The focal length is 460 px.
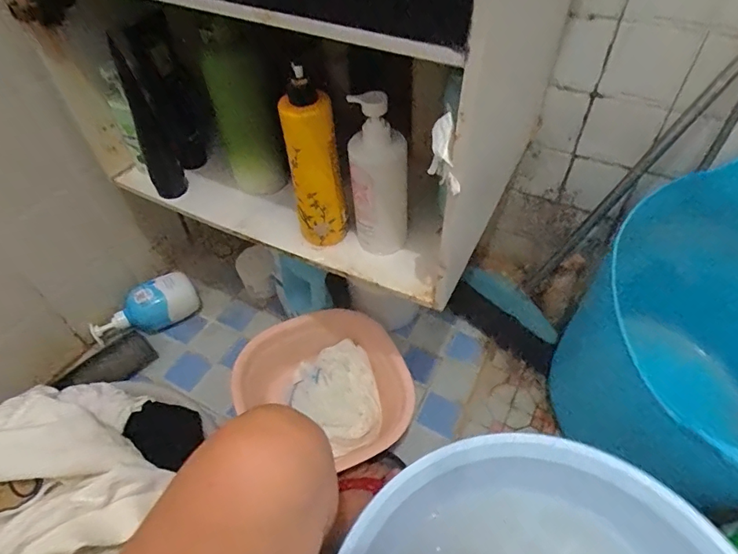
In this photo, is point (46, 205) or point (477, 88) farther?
point (46, 205)

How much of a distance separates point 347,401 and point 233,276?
400 millimetres

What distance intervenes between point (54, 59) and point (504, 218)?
82.1 centimetres

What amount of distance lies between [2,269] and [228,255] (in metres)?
0.41

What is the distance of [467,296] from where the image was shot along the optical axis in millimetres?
1007

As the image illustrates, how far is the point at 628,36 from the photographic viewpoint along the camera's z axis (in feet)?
2.21

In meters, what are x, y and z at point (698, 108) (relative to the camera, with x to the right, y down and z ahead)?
(0.440, -0.224, 0.619)

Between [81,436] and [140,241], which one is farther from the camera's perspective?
[140,241]

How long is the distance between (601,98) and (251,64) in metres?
0.54

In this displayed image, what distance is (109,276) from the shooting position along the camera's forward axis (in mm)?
942

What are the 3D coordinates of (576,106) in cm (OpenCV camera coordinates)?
(34.3, -28.0, 76.6)

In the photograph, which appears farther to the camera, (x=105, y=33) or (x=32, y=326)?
(x=32, y=326)

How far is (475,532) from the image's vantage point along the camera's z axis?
523mm

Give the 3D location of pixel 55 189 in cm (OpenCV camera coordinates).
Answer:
(-51.5, -14.4, 76.5)

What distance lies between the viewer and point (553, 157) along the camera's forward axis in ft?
2.76

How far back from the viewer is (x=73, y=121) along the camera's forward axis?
71.9 cm

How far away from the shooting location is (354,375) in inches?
32.22

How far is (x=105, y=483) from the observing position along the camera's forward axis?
50.6cm

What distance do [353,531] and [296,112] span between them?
41.1cm

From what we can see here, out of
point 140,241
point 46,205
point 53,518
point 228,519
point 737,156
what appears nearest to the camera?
point 228,519

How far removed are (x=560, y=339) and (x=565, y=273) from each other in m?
0.12

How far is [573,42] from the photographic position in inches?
27.82

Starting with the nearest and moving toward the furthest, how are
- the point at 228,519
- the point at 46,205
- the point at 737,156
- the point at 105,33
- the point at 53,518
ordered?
the point at 228,519 < the point at 53,518 < the point at 105,33 < the point at 737,156 < the point at 46,205
